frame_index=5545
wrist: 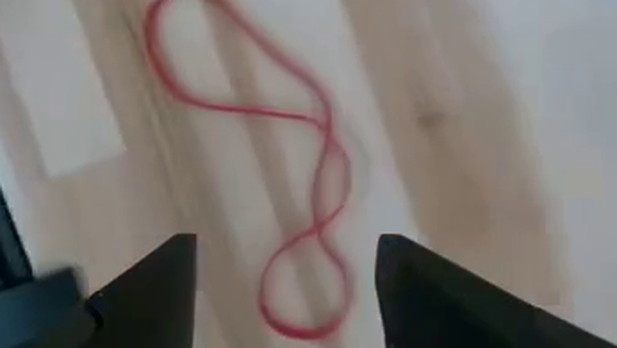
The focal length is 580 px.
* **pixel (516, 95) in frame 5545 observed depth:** 18.7cm
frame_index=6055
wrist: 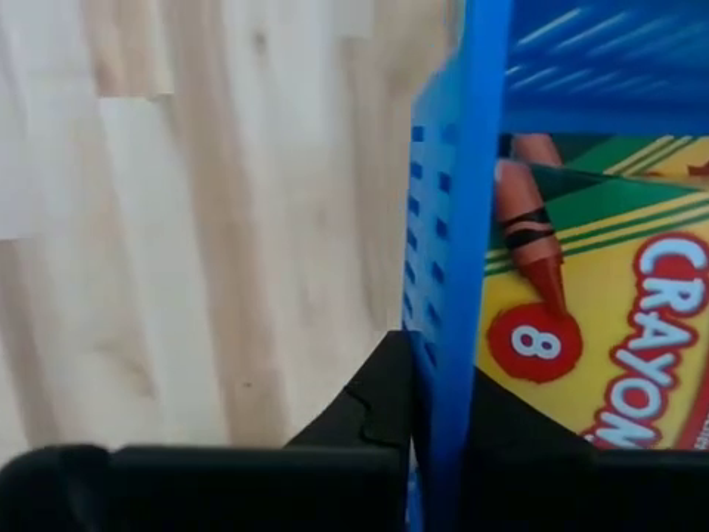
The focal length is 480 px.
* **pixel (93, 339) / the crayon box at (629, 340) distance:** 31.9cm
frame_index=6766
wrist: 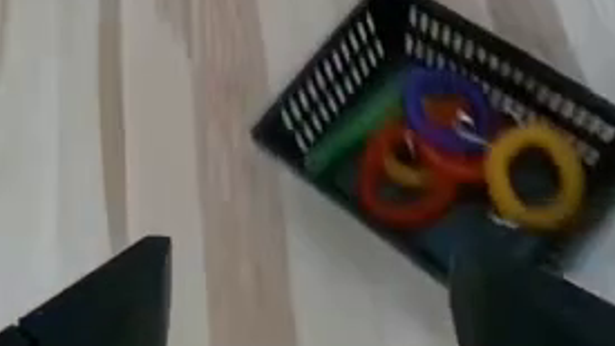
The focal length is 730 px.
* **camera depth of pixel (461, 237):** 38.3cm
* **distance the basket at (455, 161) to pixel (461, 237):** 4.3cm
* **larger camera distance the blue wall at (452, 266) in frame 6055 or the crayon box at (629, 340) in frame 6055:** The crayon box
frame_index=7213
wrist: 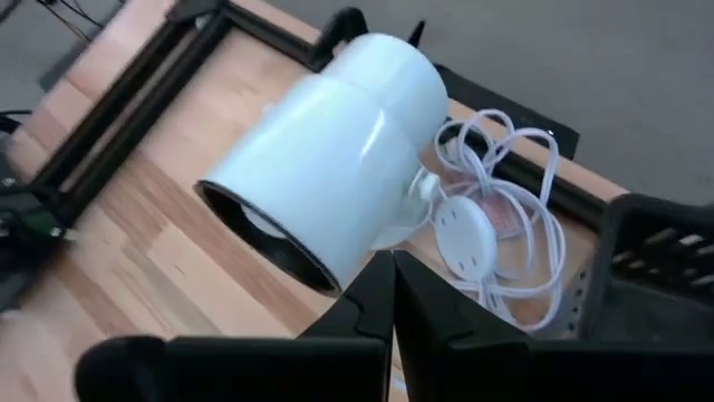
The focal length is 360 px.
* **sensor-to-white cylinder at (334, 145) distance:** 19.3cm
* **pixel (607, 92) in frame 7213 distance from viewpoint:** 111.7cm
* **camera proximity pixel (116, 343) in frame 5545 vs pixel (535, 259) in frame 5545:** Pixel (116, 343) in frame 5545
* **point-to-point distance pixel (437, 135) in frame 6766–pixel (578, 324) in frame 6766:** 28.5cm
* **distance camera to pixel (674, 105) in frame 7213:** 106.5cm
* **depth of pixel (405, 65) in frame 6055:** 32.8cm
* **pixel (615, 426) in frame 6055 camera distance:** 12.3cm
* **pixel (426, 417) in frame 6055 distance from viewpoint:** 7.4cm
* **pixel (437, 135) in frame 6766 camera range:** 36.0cm
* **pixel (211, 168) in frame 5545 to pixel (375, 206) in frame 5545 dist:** 5.7cm
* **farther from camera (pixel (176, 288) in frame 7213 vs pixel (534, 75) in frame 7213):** Pixel (534, 75) in frame 7213
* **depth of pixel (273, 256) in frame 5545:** 20.3cm
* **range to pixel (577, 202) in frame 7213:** 29.5cm
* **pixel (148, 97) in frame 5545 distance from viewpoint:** 19.6cm
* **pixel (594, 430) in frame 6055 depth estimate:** 12.4cm
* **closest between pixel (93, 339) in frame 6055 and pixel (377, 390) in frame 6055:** Pixel (377, 390) in frame 6055
